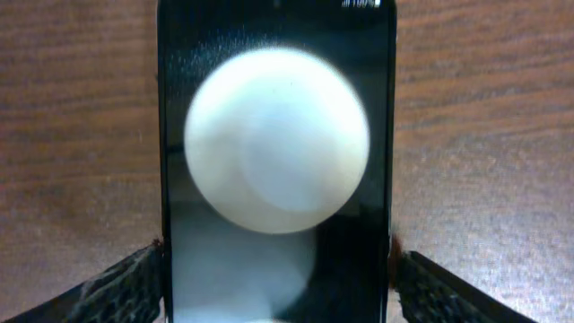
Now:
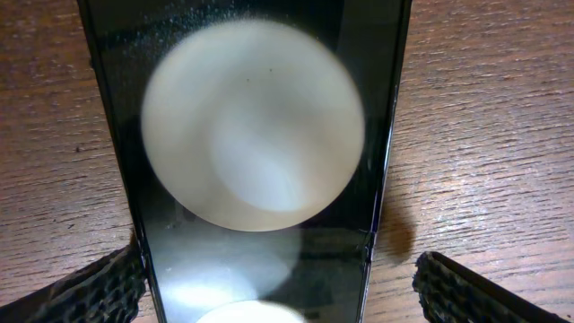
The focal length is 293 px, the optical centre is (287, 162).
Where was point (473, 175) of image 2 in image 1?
out of view
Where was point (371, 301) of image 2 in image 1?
out of view
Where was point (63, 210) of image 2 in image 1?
out of view
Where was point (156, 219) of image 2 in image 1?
moved
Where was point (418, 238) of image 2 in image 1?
out of view
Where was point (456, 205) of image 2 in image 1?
out of view
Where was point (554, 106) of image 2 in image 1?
out of view
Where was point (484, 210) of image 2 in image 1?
out of view
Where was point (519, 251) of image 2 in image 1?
out of view
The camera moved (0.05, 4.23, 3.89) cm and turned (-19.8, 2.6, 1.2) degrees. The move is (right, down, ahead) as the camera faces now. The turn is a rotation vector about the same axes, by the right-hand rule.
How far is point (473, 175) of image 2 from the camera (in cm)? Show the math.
Match in image 1: out of view, so can't triangulate
Depth by eye ≈ 9.1 cm
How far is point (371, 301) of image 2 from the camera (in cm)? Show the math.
Match in image 1: out of view, so can't triangulate
Depth by eye ≈ 11.1 cm
